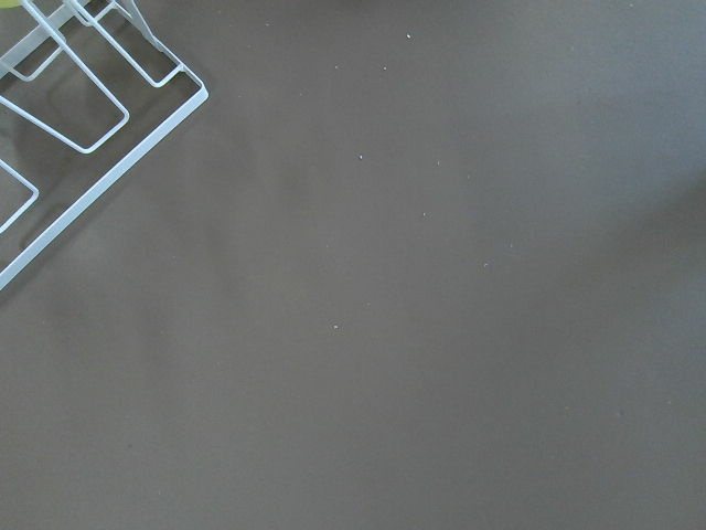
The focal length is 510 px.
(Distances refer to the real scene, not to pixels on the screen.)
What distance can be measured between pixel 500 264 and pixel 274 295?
0.171 meters

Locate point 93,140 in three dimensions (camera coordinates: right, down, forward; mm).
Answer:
(-199, -97, 392)

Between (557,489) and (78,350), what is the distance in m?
0.353

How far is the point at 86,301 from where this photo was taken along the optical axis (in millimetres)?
372

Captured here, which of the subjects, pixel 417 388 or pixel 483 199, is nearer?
pixel 417 388

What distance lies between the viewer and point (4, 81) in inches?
15.67

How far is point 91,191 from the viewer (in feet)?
1.243

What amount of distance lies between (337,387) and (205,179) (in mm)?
184

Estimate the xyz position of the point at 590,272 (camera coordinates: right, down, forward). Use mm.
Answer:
(180, 3, 389)

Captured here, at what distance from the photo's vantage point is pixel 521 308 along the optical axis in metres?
0.382

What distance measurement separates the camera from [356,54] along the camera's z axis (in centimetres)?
41.3

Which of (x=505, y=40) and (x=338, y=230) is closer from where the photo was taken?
(x=338, y=230)

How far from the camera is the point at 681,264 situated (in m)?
0.392

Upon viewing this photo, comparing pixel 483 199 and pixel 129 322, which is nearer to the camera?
pixel 129 322

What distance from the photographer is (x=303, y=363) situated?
1.212 ft

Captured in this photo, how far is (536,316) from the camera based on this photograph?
381mm

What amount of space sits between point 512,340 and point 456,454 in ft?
0.299

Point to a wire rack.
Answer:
(77, 133)
